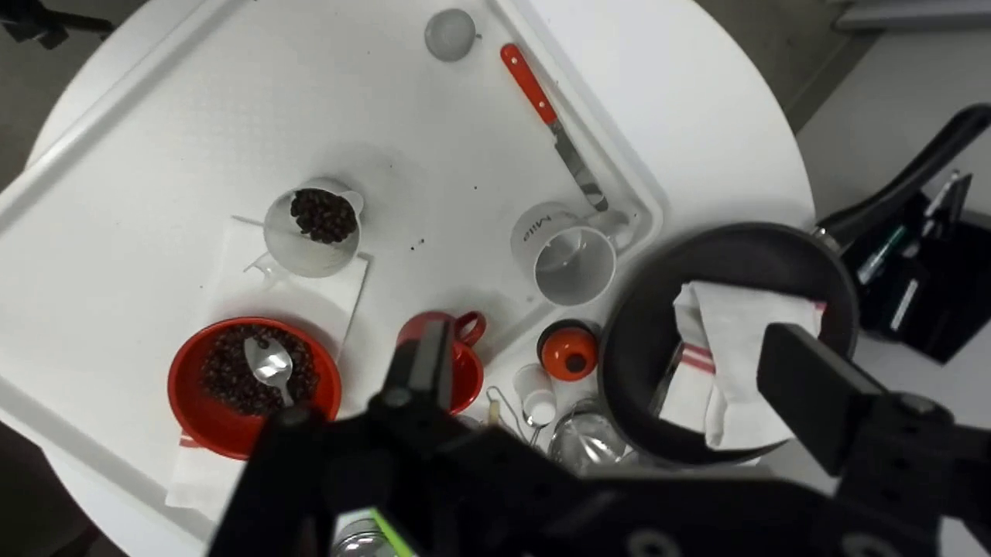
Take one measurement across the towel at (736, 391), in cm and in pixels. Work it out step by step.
Physical size ~ 16.8 cm
Endpoints: (727, 450), (752, 289)
Size in pixels = sqrt((752 - 727)**2 + (450 - 289)**2) = 163 px
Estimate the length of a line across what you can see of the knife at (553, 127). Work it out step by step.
Physical size ~ 19.6 cm
Endpoints: (505, 45), (602, 210)
Size in pixels = sqrt((602 - 505)**2 + (210 - 45)**2) = 191 px
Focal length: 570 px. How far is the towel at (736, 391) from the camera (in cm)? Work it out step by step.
Depth = focal length * physical size / size in pixels = 570 * 16.8 / 163 = 58.7 cm
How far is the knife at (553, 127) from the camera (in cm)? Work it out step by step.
Depth = focal length * physical size / size in pixels = 570 * 19.6 / 191 = 58.5 cm
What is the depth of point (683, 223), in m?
0.63
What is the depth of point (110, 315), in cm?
58.1
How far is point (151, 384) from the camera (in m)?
0.61
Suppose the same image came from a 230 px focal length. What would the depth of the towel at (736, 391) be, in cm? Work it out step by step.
Depth = focal length * physical size / size in pixels = 230 * 16.8 / 163 = 23.7 cm
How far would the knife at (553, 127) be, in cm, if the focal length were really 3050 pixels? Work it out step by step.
Depth = focal length * physical size / size in pixels = 3050 * 19.6 / 191 = 313.0 cm
